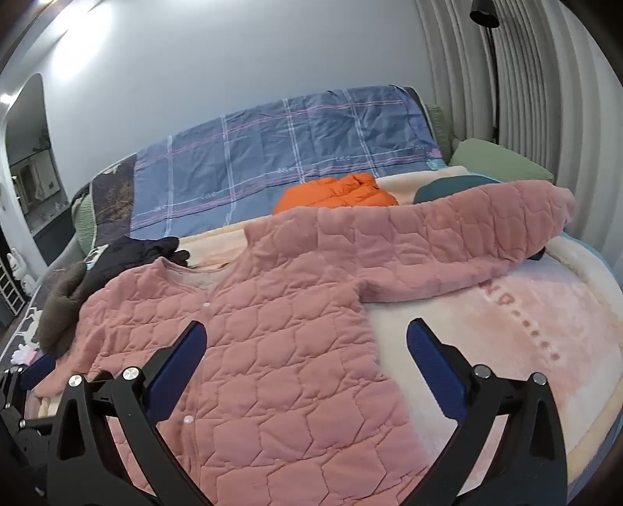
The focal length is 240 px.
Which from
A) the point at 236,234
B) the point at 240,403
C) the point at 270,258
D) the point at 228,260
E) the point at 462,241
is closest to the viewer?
the point at 240,403

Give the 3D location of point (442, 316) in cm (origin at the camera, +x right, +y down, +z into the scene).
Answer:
(16.9, 7.8, 26.3)

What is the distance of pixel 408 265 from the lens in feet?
1.044

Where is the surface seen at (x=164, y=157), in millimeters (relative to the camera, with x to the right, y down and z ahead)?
(-736, -498, 996)

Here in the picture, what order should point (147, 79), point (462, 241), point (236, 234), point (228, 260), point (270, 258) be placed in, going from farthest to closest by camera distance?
point (147, 79) → point (236, 234) → point (228, 260) → point (270, 258) → point (462, 241)

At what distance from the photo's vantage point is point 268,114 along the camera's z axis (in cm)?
99.9

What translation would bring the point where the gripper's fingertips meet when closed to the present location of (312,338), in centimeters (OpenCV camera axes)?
(0.3, 5.9, 13.3)

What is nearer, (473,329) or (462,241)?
(473,329)

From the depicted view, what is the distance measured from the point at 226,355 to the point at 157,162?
1157mm

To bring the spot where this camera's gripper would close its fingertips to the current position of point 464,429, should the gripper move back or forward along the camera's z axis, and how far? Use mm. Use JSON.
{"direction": "back", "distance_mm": 88}

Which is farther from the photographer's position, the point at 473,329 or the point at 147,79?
the point at 147,79

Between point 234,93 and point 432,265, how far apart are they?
48.85 inches

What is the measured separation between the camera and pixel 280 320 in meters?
0.298

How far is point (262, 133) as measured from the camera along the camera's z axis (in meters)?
1.002

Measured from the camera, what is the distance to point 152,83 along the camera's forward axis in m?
0.891

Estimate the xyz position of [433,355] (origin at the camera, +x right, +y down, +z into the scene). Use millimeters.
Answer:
(51, 42, 82)

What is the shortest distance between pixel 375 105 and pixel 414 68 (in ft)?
1.752

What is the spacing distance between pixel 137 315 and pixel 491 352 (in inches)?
21.18

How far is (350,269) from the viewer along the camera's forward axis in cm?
33.1

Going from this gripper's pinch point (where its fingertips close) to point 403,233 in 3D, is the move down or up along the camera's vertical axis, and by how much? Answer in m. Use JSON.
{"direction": "up", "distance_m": 0.066}

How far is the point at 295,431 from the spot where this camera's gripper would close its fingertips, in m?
0.140

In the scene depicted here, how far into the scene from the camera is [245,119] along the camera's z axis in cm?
99.9

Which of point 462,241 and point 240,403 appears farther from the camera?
point 462,241

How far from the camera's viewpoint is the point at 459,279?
28.3 centimetres

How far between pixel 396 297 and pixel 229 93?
4.140ft

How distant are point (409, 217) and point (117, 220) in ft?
4.624

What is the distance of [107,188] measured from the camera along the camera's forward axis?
1.003m
